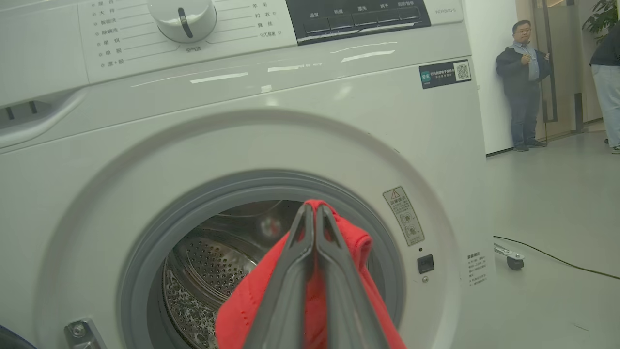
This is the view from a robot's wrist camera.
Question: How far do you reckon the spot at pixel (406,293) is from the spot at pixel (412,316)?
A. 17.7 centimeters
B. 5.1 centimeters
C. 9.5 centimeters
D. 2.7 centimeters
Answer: D

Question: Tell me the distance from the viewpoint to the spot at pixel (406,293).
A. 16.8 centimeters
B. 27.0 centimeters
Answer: B

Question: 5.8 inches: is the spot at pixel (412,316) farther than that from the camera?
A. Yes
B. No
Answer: A

